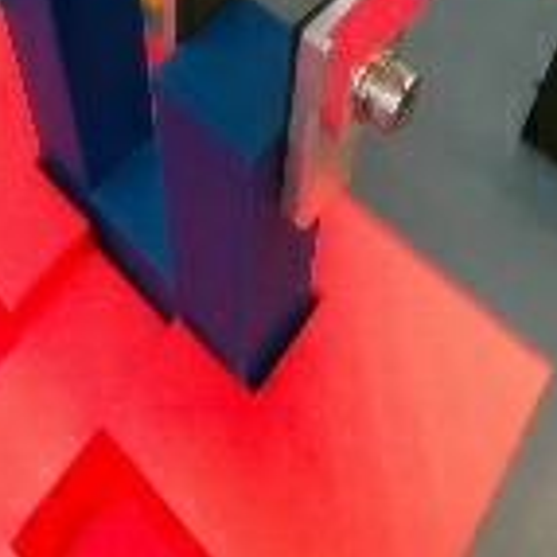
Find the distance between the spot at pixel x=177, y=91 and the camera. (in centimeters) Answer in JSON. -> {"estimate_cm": 13.1}
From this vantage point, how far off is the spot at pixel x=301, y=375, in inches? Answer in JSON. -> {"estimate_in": 7.2}
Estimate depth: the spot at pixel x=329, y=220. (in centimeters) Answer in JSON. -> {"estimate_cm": 20.8}
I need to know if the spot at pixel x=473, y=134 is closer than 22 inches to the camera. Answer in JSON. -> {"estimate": true}
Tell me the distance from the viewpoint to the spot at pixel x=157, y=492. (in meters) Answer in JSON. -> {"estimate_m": 0.167}
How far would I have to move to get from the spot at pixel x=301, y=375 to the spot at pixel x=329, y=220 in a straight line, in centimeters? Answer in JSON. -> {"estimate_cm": 4.5}
